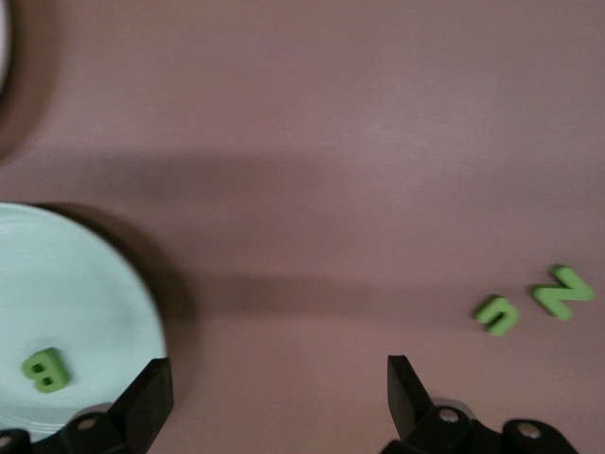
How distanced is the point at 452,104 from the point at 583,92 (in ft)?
0.278

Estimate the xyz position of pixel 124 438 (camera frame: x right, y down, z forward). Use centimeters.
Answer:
(-5.4, 6.3, 10.9)

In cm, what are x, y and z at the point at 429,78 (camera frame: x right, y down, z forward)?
(8.0, -9.7, 23.4)

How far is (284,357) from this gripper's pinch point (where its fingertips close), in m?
0.114

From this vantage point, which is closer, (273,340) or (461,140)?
(461,140)

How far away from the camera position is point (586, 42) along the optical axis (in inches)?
9.01

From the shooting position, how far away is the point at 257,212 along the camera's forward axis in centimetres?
25.1

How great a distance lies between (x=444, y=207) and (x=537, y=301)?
0.328ft

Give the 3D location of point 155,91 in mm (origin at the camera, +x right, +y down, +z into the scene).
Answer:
(-97, -89, 236)

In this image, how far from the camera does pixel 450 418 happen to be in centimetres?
10.1

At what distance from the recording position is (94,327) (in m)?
0.266

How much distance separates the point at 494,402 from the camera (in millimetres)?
279

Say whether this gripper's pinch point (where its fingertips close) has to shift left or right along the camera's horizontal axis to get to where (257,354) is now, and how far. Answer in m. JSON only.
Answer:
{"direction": "left", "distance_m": 0.024}

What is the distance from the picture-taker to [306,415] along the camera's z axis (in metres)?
0.282

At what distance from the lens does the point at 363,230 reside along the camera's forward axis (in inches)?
9.96

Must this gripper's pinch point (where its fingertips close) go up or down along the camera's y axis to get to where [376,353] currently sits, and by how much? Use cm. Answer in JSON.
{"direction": "down", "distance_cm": 3.3}

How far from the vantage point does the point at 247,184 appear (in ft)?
0.812

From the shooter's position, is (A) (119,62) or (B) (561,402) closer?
(A) (119,62)

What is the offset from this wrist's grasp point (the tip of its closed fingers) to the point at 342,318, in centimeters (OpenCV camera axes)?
(3.8, 0.5, 10.2)

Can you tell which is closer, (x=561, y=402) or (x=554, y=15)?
(x=554, y=15)

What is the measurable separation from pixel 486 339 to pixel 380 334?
79mm

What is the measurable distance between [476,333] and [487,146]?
135 mm

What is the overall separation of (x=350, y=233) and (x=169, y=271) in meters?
0.131

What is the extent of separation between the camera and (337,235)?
254mm

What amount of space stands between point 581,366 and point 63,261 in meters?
0.387
